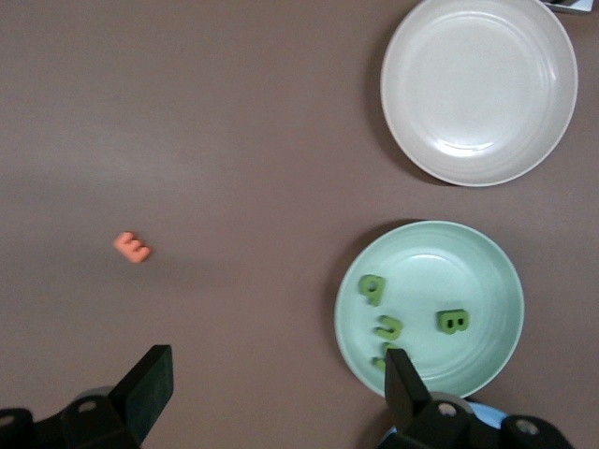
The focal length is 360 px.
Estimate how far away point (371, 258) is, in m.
0.382
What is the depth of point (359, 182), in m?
0.385
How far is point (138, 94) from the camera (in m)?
0.370
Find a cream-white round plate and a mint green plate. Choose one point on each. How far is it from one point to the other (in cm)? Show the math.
Cream-white round plate: pixel (479, 77), depth ≈ 37.6 cm
Mint green plate: pixel (437, 267), depth ≈ 39.2 cm
Offset across the image ≈ 20.4 cm
Depth offset = 39.2 − 37.6 = 1.6 cm
Straight-line distance = √(offset across the image² + depth offset²) = √(20.4² + 1.6²) = 20.5 cm
